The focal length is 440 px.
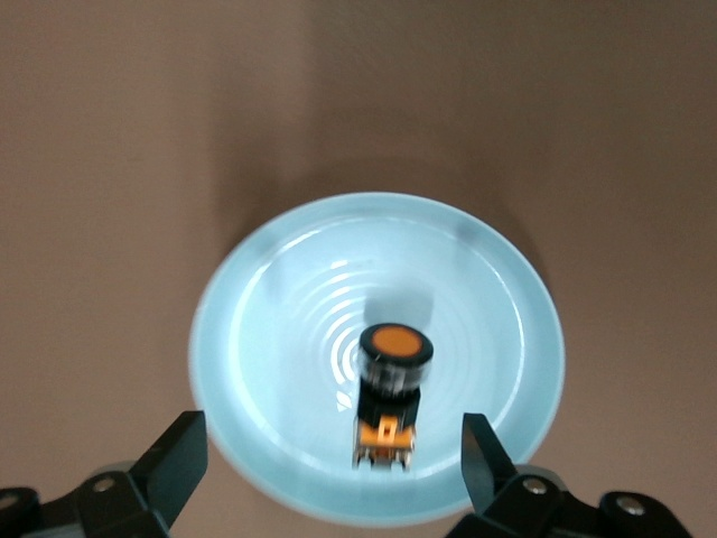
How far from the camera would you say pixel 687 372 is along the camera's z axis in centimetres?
23.0

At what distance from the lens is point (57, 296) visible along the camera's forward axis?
231 millimetres

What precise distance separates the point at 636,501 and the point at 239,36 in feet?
0.71

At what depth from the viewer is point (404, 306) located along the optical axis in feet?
0.71

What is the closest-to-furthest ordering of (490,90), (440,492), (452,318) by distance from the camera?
(490,90) → (452,318) → (440,492)

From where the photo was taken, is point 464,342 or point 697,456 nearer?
point 464,342

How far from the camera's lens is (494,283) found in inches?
8.29

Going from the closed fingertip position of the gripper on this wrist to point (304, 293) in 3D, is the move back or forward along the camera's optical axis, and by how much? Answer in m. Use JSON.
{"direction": "forward", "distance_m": 0.052}

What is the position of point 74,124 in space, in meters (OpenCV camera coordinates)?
(-0.137, -0.071, 0.205)

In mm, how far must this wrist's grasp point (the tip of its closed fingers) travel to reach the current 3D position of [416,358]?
50

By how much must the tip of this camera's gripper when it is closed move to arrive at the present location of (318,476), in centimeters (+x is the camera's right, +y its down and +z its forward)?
(-1.4, 5.3, 8.1)

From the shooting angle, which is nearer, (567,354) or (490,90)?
(490,90)

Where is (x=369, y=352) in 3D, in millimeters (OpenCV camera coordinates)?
(3, 35, 192)

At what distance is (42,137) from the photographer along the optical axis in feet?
0.68

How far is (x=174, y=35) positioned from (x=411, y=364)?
180 mm

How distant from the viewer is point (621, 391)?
23.5cm

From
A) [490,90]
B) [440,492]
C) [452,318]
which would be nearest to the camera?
[490,90]

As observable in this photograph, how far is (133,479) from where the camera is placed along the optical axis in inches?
4.54

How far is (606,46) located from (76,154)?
0.819ft

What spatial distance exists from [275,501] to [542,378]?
0.17m

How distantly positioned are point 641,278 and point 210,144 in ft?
0.73

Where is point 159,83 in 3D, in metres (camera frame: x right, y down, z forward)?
(-0.093, -0.088, 0.199)

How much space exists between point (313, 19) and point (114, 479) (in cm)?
18.6

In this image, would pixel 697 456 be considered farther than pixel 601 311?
Yes

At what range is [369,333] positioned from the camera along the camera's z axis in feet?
0.67

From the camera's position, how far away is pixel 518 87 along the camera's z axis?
0.636ft

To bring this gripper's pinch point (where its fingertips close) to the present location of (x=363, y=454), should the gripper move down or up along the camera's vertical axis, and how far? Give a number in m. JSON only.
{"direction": "down", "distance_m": 0.025}
